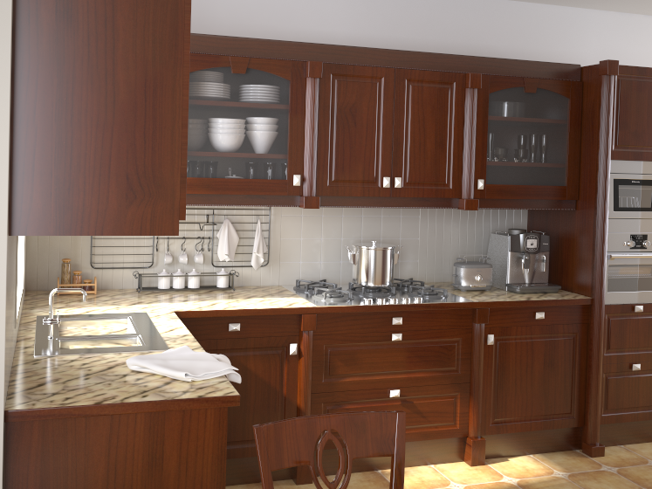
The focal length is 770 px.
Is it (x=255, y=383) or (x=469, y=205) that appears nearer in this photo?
(x=255, y=383)

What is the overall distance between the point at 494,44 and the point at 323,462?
97.8 inches

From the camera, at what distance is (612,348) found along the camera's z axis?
419 centimetres

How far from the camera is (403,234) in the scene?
4.34 metres

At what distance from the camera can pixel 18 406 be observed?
2011mm

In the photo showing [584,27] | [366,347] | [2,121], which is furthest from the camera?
[584,27]

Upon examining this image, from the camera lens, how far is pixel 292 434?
1.61 metres

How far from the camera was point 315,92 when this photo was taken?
141 inches

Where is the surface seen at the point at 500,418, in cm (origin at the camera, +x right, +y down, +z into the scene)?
(88, 87, 399)

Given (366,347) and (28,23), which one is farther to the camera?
(366,347)

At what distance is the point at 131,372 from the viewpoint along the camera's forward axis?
2.37 meters

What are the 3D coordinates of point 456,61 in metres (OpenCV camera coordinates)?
(0.66, -0.92, 3.85)

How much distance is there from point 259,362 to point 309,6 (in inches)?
73.6

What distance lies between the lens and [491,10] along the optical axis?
14.4 ft

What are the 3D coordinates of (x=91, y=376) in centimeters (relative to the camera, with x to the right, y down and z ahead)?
(-70, 39, 230)

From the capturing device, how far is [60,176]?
198 cm

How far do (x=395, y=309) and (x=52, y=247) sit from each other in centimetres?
168

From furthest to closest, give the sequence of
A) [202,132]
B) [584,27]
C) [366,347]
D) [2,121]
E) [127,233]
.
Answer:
1. [584,27]
2. [366,347]
3. [202,132]
4. [127,233]
5. [2,121]

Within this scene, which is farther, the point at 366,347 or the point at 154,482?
the point at 366,347

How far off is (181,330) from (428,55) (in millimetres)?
1847

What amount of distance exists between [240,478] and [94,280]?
1142 mm

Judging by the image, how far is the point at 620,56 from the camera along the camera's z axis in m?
4.72

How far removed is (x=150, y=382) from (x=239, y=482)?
147 cm
